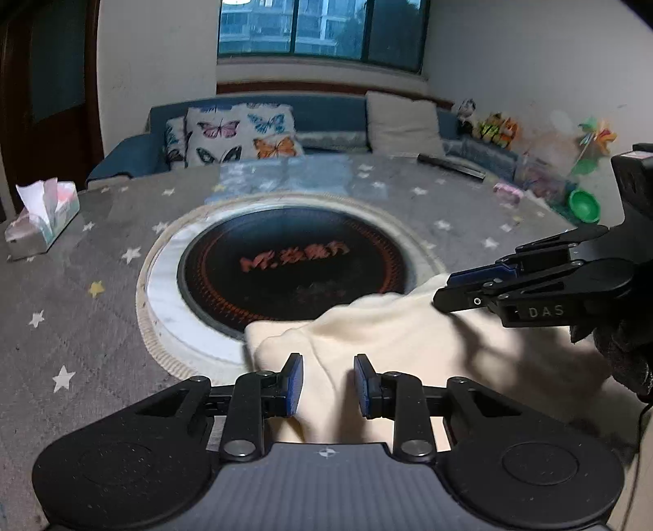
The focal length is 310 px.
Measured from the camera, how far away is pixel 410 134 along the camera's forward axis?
1842mm

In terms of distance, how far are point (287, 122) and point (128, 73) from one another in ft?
3.587

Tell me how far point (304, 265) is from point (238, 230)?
0.326 feet

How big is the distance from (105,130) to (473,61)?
289.2cm

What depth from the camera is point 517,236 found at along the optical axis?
1.295 ft

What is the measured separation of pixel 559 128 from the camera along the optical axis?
4.666 feet

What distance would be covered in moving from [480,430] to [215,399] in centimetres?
8.0

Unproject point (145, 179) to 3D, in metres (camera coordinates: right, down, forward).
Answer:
(-0.334, -0.196, 0.455)

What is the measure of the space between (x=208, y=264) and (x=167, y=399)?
226 mm

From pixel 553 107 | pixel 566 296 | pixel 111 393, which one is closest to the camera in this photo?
pixel 566 296

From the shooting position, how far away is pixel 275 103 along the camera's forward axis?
147.7cm

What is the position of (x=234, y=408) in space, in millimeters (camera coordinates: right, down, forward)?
(-26, 34, 77)

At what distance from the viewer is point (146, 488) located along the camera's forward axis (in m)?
0.041

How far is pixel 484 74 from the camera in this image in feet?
6.038

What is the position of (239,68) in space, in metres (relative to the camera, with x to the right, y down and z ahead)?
(-0.673, -1.647, 1.785)

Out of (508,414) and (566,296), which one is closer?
(508,414)

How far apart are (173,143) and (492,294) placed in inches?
67.11

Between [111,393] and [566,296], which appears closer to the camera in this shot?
[566,296]

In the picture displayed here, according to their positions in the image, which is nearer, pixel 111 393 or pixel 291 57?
pixel 111 393

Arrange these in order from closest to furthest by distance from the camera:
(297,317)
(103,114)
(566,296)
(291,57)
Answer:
(566,296), (297,317), (103,114), (291,57)

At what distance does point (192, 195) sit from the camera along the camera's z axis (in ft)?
1.320

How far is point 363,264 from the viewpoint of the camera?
0.999 ft

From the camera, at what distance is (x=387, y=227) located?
1.216 ft
